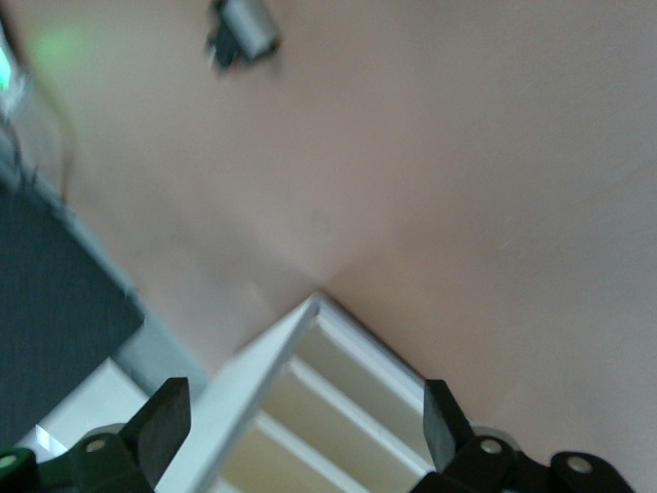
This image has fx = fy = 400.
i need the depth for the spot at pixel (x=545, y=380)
That's 40.2 cm.

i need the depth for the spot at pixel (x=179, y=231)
That's 54.5 cm.

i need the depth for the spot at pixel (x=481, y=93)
That's 26.6 cm.

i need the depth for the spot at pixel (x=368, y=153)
That's 33.5 cm.

